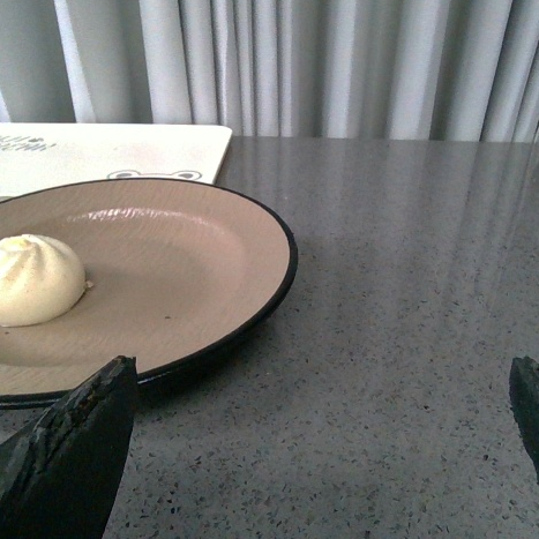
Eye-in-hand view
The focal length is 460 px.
Using clock directions with 12 straight ahead, is the bun nearer 3 o'clock or 9 o'clock for someone behind the camera facing the same way?

9 o'clock

With the gripper at the image centre, which of its sides is more likely to bump the bun, right or left?

left

